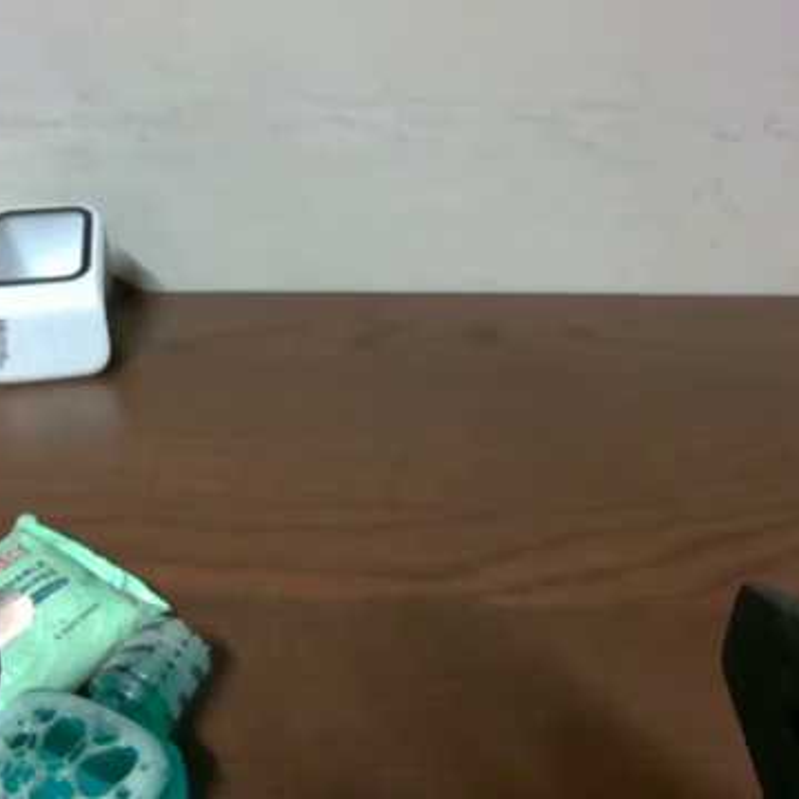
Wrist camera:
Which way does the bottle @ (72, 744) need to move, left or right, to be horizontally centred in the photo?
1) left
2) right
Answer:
2)
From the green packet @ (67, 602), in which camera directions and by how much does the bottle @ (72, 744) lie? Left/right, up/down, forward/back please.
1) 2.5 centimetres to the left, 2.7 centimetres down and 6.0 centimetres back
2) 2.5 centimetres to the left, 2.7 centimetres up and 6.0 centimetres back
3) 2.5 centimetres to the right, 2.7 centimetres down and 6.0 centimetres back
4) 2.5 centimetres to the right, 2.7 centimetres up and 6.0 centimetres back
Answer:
3)
